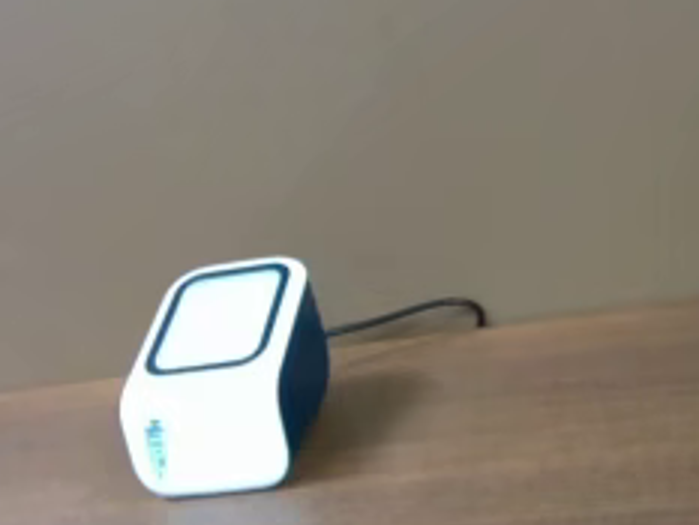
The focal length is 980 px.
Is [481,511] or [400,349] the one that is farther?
[400,349]

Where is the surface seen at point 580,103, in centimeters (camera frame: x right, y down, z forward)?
(13.8, -9.5, 57.4)

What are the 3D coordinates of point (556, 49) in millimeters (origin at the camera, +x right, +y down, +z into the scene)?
(122, -124, 567)

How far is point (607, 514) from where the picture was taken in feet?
1.368

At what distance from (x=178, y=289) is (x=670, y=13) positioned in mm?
326

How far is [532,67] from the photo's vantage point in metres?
0.574

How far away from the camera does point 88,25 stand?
2.100 feet

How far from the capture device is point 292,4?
600 mm

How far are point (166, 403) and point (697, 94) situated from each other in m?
0.343

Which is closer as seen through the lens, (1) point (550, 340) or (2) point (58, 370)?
(1) point (550, 340)

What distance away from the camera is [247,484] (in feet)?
1.718

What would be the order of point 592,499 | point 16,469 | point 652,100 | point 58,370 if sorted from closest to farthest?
point 592,499 → point 652,100 → point 16,469 → point 58,370

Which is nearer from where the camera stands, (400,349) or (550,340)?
(550,340)

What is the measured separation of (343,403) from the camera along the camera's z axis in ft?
1.956

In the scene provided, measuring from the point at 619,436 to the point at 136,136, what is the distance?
36.6cm

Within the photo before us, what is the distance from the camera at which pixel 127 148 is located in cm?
66.6

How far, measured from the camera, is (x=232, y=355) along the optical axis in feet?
1.754

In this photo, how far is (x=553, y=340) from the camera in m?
0.598

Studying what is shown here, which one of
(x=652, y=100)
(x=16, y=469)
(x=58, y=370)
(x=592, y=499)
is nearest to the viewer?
(x=592, y=499)

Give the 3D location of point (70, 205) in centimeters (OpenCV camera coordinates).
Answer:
(-17.9, -3.6, 69.4)

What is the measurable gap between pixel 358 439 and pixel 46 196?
288mm

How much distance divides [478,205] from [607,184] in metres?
0.082

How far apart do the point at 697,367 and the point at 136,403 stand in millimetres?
302
